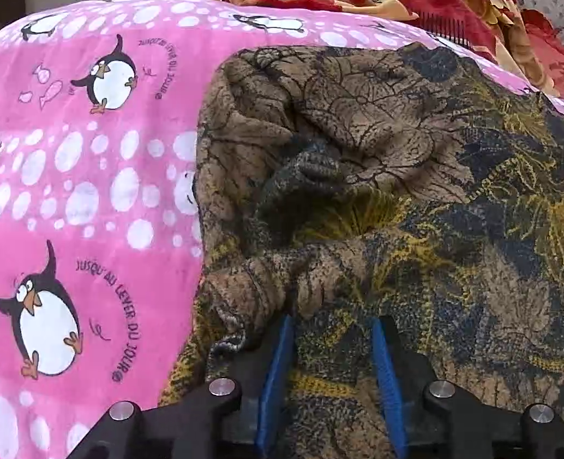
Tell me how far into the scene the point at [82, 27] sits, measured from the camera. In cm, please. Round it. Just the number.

18

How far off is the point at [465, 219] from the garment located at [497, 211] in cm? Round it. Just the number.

2

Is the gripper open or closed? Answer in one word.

Open

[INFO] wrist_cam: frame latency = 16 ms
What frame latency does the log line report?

The log line reports a frame latency of 16 ms.

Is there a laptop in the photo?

No, there is no laptop in the photo.

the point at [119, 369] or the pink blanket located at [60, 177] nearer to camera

point at [119, 369]

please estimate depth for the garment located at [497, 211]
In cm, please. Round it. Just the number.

14

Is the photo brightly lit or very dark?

Brightly lit

